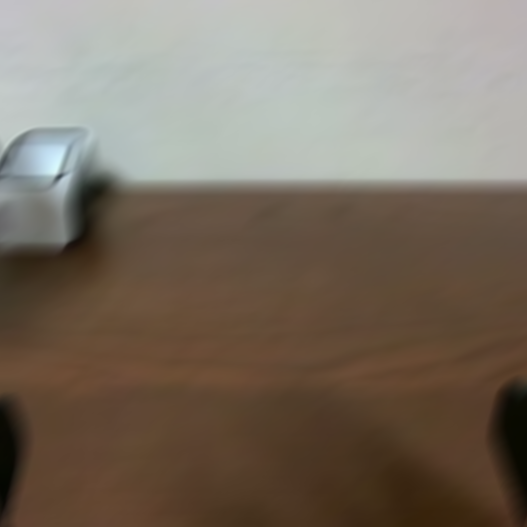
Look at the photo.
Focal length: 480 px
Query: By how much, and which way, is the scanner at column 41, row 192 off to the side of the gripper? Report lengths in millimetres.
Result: 196 mm to the left, more or less.
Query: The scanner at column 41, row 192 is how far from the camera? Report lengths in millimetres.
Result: 447 mm, roughly.
